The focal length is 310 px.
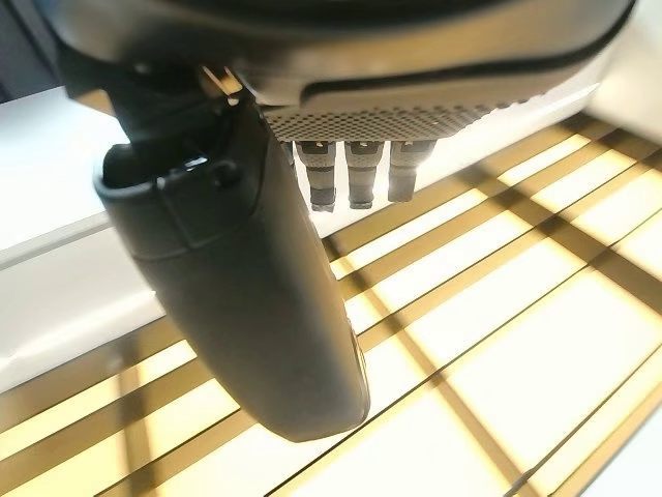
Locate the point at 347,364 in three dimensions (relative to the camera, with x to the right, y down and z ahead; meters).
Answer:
(0.004, 0.026, 0.073)

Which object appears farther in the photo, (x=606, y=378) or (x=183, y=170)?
(x=606, y=378)

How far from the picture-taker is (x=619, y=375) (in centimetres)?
70.7

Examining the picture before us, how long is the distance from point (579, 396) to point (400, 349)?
398 millimetres

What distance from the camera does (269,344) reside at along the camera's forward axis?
0.062 m

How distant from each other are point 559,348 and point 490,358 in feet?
0.558

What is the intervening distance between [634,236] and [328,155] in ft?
3.859

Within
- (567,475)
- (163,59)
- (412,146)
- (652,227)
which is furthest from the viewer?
(652,227)

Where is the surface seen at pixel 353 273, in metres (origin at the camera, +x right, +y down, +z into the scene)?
(0.070, 0.052, 0.915)

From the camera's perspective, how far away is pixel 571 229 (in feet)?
3.079

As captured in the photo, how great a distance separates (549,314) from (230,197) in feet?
3.182

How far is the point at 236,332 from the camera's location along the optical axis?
6.0 cm

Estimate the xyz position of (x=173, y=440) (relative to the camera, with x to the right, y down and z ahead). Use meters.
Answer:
(-0.342, 0.406, 0.682)

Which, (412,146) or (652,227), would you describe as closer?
(412,146)

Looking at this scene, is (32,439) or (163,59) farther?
(32,439)

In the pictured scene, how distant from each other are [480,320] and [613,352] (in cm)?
30.1

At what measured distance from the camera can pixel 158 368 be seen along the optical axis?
78.2cm

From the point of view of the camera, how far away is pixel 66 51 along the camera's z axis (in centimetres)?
4.1

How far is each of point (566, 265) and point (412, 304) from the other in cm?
45.3

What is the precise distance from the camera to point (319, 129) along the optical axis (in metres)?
0.073

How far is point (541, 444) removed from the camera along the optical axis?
0.637m

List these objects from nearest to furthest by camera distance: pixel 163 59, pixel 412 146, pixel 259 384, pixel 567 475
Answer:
pixel 163 59, pixel 259 384, pixel 412 146, pixel 567 475

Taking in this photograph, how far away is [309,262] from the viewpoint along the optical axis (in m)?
0.063
